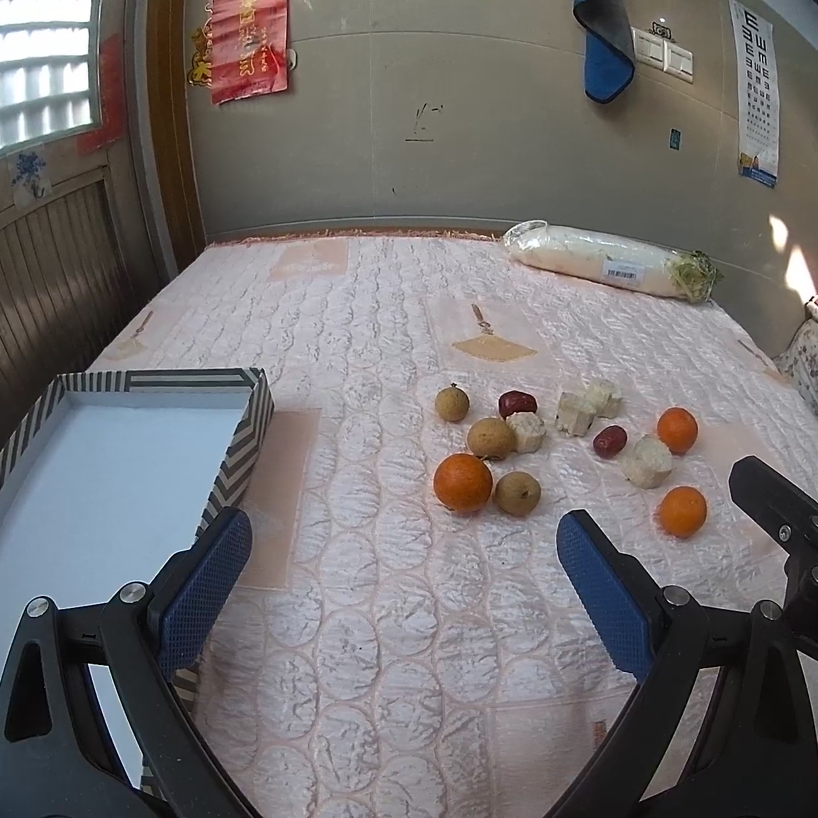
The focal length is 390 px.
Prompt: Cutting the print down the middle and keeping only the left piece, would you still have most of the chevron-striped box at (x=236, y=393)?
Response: yes

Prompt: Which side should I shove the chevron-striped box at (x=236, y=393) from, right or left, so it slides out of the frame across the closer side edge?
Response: right

